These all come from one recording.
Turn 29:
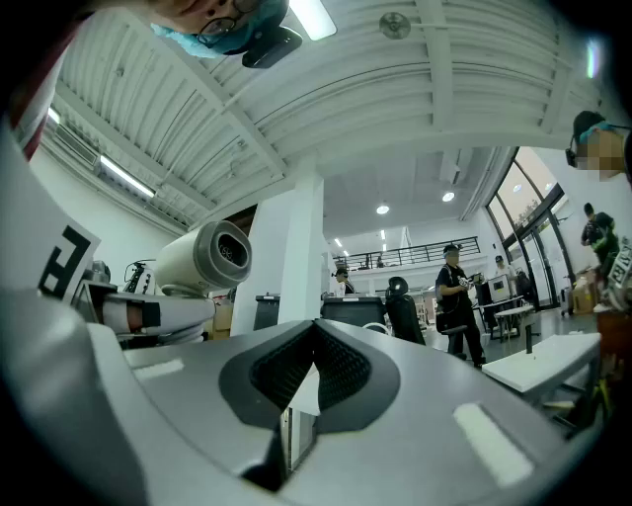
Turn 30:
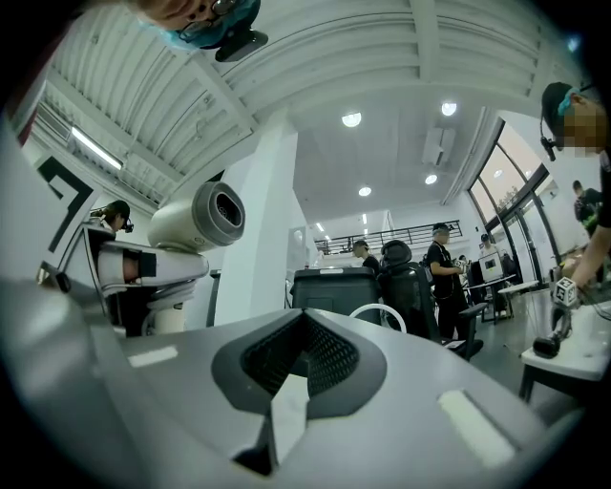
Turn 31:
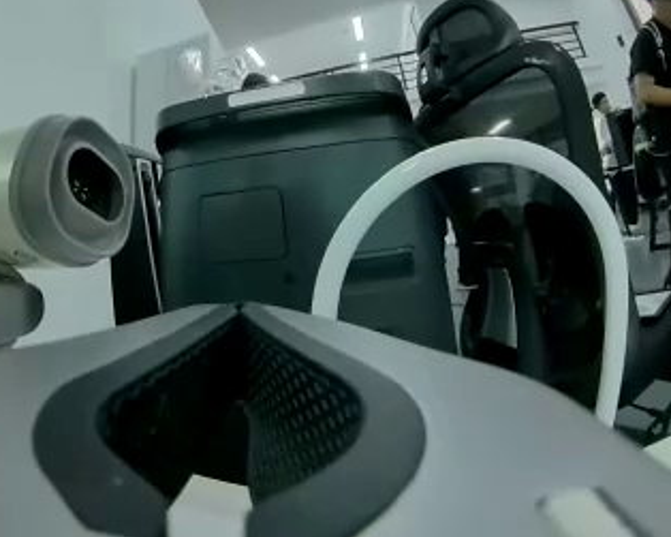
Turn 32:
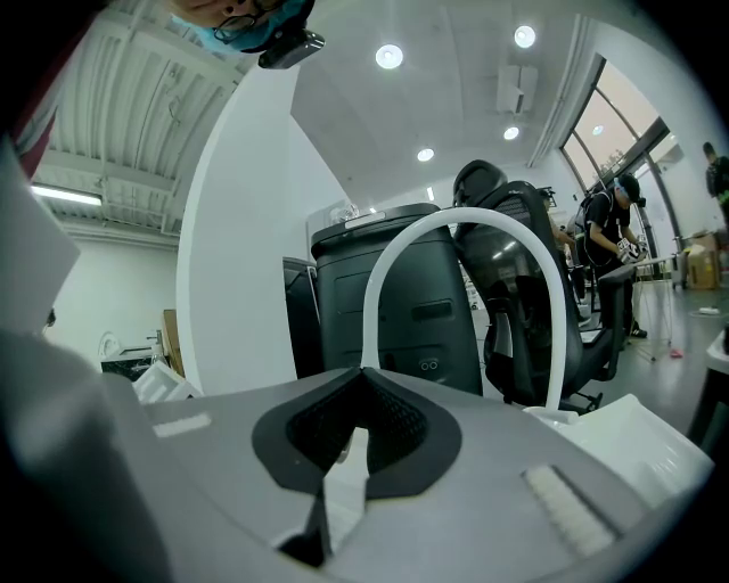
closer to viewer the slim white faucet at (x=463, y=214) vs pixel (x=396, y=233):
slim white faucet at (x=463, y=214)
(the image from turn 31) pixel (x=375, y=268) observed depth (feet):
1.9
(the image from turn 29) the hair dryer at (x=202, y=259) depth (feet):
0.4
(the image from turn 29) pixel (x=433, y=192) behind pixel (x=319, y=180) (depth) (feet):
11.3
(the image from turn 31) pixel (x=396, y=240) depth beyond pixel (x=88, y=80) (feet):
0.9
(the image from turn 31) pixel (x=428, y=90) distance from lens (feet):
2.1
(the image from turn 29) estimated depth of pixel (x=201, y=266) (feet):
0.4
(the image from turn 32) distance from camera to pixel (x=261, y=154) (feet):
1.4
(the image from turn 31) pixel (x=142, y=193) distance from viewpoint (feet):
2.7
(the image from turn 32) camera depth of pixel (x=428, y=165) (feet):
16.1
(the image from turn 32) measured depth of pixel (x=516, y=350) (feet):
1.5
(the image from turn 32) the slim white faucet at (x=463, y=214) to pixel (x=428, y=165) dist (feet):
21.5
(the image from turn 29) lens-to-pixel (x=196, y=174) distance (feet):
6.1
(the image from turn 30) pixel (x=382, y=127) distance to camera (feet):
12.0
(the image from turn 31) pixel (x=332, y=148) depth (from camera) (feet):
1.8
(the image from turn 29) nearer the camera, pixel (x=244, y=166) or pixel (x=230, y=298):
pixel (x=244, y=166)
